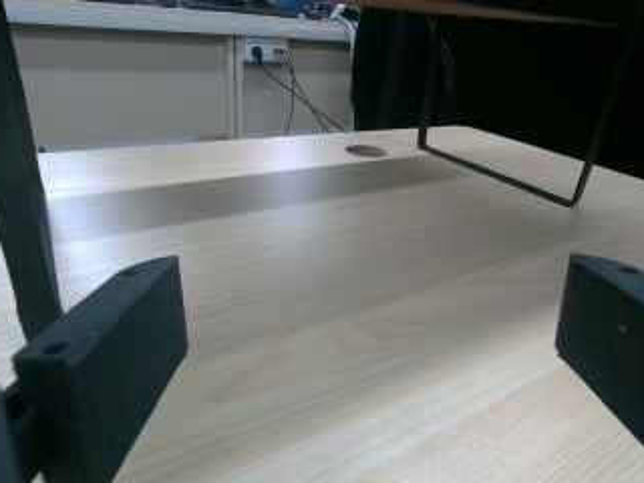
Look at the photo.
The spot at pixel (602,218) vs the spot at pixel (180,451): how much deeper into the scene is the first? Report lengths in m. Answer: 0.192m
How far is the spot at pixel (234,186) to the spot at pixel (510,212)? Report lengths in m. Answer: 0.200m
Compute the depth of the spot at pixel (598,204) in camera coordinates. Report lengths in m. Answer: 0.349m
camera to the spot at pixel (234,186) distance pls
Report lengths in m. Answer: 0.317m
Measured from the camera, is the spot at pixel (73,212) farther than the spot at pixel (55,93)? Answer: no
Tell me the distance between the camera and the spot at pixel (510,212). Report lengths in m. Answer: 0.313m
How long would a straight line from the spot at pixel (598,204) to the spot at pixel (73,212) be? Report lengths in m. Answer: 0.383m
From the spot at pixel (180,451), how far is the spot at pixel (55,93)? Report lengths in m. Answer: 1.261m
